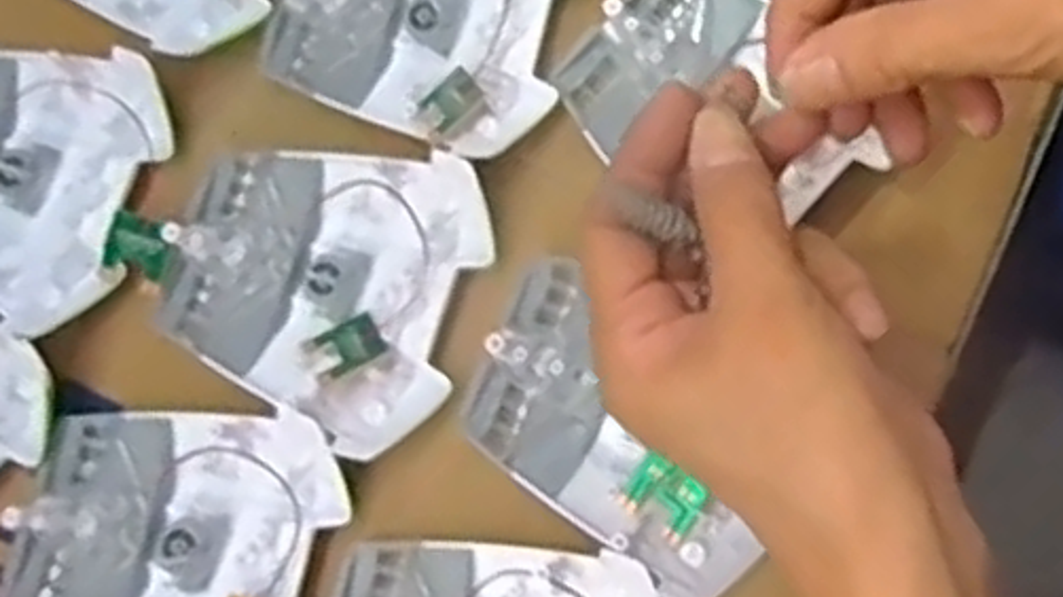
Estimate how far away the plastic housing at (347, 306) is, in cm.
42.1
